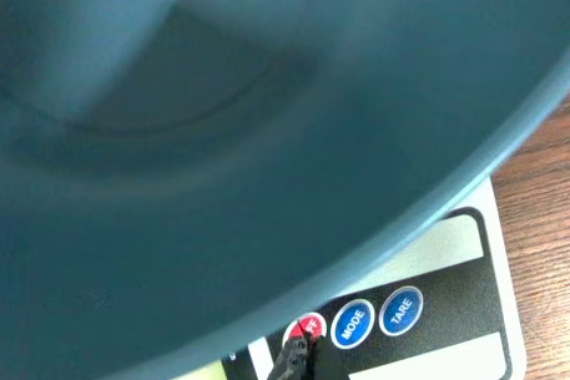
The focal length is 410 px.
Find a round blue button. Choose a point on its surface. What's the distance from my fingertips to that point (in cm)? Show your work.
Where the fingertips would meet: at (313, 357), depth ~ 9.5 cm
Round blue button: at (352, 325), depth ~ 11.7 cm
Forward = object depth - fingertip depth = 11.7 - 9.5 = 2.2 cm
Right of the fingertips ~ 1.1 cm
Down from the fingertips ~ -0.2 cm
Straight-line distance = sqrt(forward**2 + right**2 + down**2) = sqrt(2.2**2 + 1.1**2 + (-0.2)**2) = 2.5 cm
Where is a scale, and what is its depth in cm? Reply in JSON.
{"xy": [429, 366], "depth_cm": 12.0}
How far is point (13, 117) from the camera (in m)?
0.092
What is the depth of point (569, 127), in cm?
13.7
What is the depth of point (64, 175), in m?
0.082
